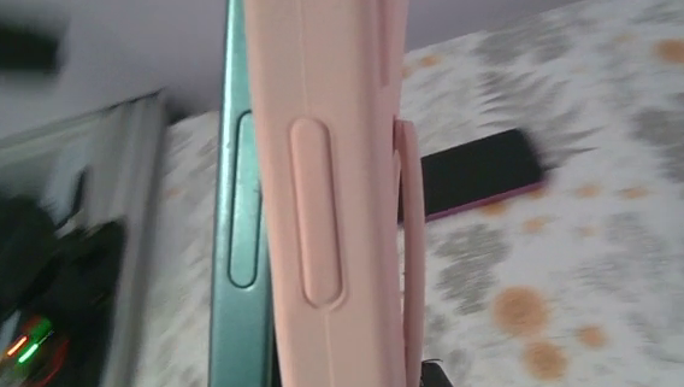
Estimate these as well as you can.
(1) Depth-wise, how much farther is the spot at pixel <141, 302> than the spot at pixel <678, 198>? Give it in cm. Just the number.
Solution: 10.0
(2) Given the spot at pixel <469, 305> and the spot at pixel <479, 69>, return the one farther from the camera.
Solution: spot at pixel <479, 69>
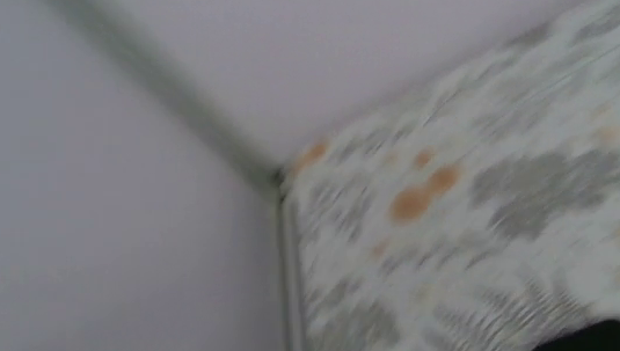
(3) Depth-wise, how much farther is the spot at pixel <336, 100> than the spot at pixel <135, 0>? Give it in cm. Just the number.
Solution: 9.7
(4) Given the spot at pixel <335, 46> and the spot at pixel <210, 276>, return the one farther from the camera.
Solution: spot at pixel <335, 46>
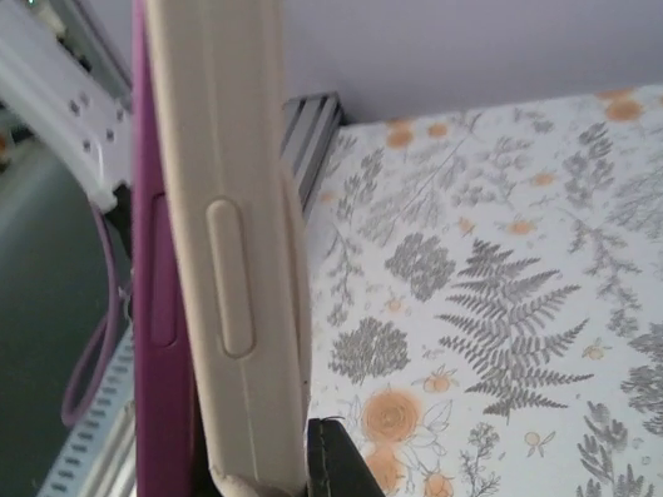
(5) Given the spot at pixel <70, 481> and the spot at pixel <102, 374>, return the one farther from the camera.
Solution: spot at pixel <102, 374>
